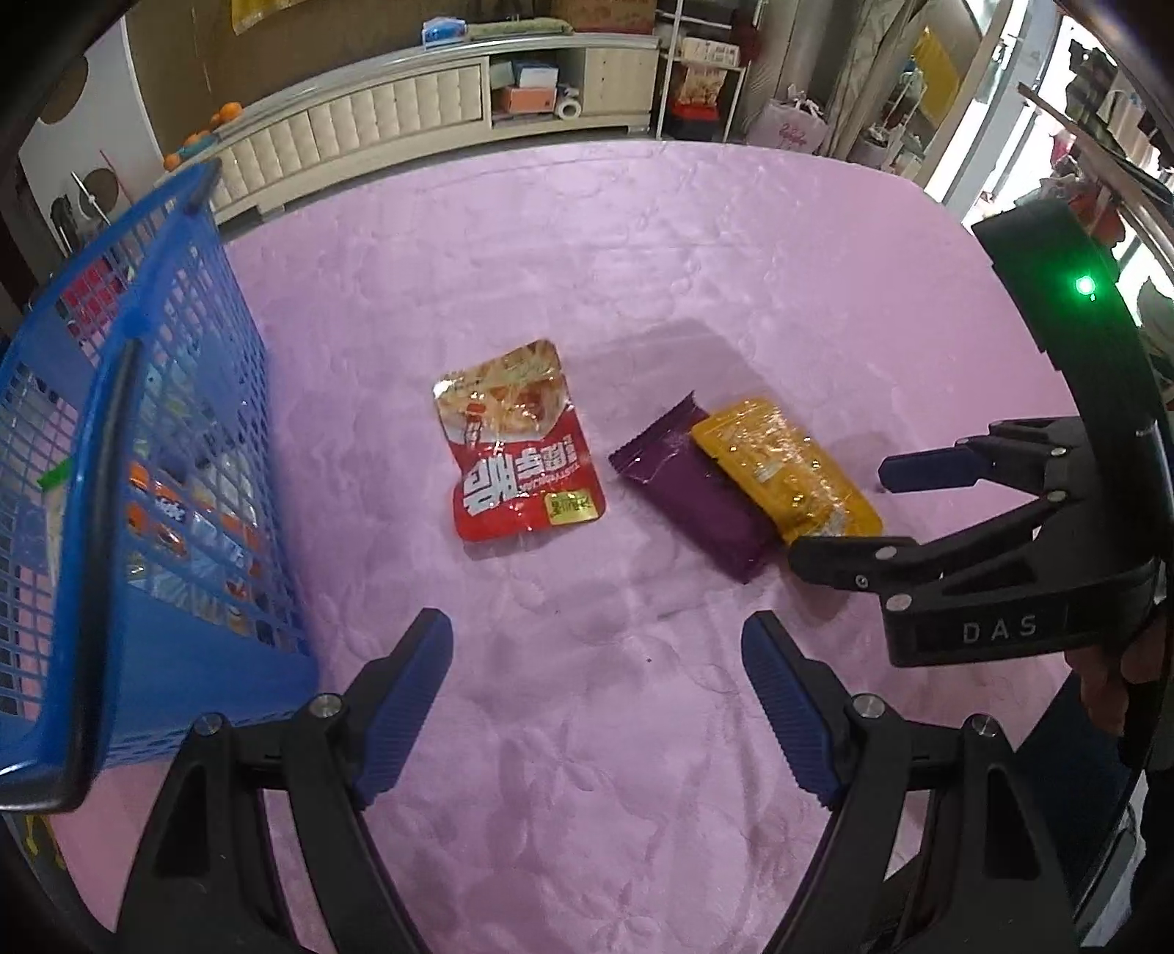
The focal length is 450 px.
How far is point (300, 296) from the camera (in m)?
0.226
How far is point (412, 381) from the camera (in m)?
0.200
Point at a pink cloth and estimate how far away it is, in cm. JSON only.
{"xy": [596, 789], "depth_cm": 13.3}
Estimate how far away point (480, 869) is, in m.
0.115
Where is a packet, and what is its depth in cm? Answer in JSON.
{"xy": [507, 412], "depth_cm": 18.7}
